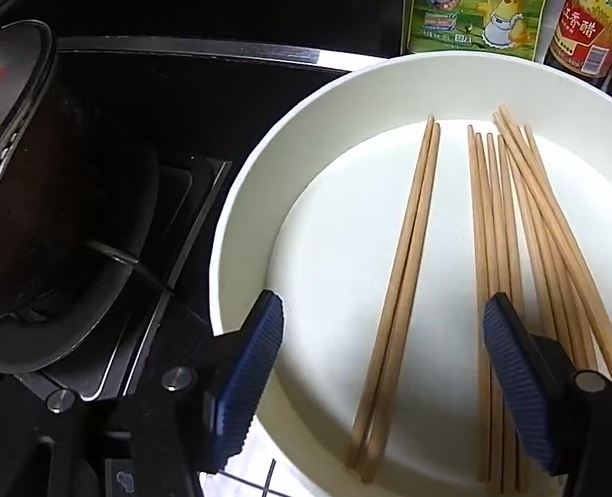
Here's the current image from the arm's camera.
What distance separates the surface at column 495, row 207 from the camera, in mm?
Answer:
246 millimetres or so.
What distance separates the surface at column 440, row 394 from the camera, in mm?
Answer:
205 millimetres or so.
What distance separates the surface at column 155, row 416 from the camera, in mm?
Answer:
72 millimetres or so.
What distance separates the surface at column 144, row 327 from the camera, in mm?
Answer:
268 millimetres or so.
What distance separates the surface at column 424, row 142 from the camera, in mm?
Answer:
272 millimetres or so.
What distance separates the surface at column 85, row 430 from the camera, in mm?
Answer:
70 millimetres or so.
